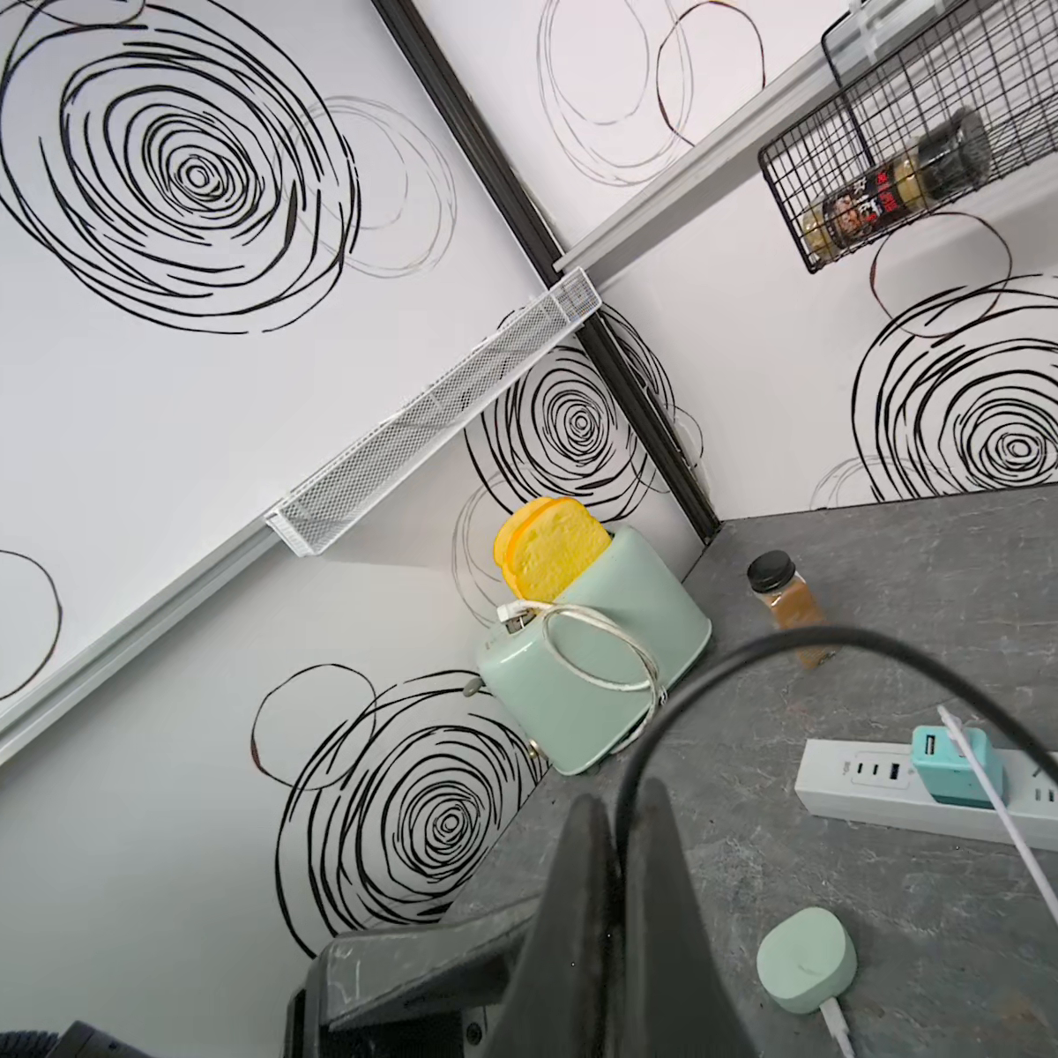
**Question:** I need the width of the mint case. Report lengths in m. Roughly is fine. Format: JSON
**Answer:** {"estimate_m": 0.06}

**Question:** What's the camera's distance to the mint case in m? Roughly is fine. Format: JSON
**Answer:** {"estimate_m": 0.38}

